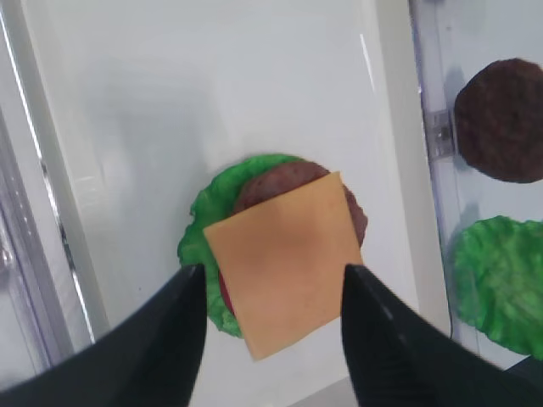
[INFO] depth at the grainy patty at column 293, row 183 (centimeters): 24.5
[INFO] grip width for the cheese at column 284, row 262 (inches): 3.1
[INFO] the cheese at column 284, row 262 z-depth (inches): 9.0
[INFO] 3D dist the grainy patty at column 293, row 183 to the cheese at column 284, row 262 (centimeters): 4.7
